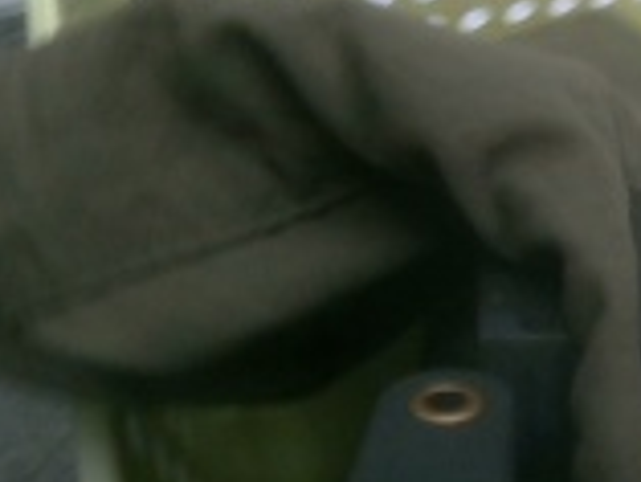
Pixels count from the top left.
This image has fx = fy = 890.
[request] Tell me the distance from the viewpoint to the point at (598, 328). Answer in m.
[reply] Roughly 0.079 m.
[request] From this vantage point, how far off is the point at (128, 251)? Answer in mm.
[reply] Roughly 105 mm.
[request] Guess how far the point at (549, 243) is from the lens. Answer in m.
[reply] Roughly 0.086 m.
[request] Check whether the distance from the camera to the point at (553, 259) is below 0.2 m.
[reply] Yes.
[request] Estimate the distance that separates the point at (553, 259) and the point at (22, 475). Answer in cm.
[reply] Roughly 88.4 cm.
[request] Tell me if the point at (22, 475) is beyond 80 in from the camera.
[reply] No.
